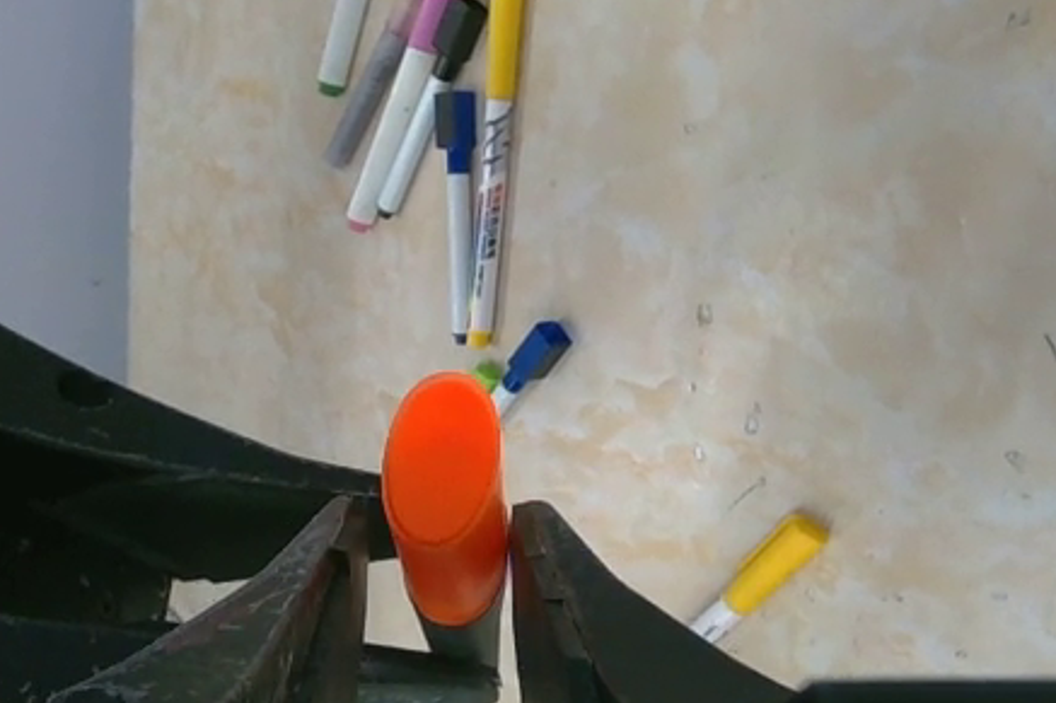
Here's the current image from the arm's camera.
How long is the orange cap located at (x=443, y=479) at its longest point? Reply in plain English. The real-world length of the orange cap located at (x=443, y=479) comes to approximately 3.7 centimeters.
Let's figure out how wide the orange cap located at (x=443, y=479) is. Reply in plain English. To grasp the orange cap located at (x=443, y=479), the gripper must open about 1.5 centimeters.
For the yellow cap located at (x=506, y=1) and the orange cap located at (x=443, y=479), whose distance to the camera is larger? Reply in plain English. Of the yellow cap located at (x=506, y=1) and the orange cap located at (x=443, y=479), the one with the larger depth is the yellow cap.
